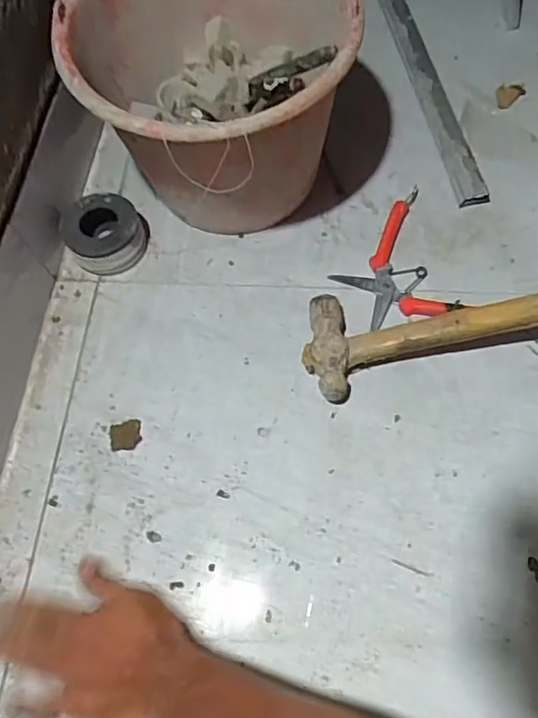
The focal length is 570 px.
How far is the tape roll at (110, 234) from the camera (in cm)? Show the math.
Endpoints: (61, 233), (149, 233)
Physical span ≈ 9.9 cm
Span in pixels = 149 − 61 = 88 px
Depth = focal length × physical span ÷ span in pixels = 570 × 9.9 ÷ 88 = 64.1 cm
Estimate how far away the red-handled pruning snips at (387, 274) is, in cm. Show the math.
Endpoints: (411, 190), (460, 308)
Physical span ≈ 14.4 cm
Span in pixels = √((460 − 411)² + (308 − 190)²) = 128 px
Depth = focal length × physical span ÷ span in pixels = 570 × 14.4 ÷ 128 = 64.1 cm
